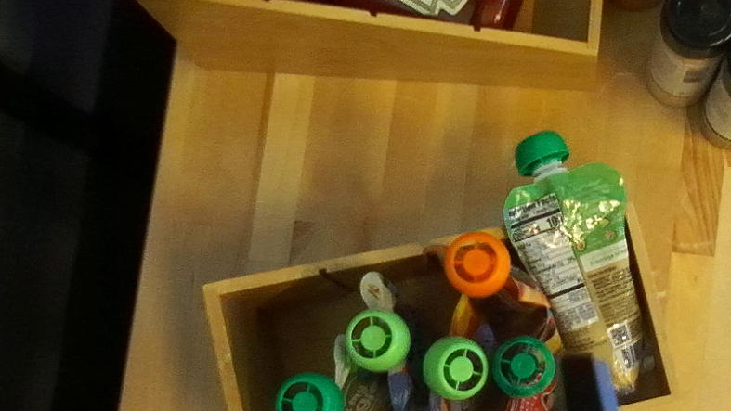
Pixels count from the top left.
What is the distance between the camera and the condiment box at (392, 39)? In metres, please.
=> It's 0.617 metres away.
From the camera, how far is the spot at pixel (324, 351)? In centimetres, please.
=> Roughly 65.0 centimetres.
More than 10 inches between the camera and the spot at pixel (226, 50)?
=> yes
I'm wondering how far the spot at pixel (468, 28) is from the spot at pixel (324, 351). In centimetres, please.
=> About 22.7 centimetres.
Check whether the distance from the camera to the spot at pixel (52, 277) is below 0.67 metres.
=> no
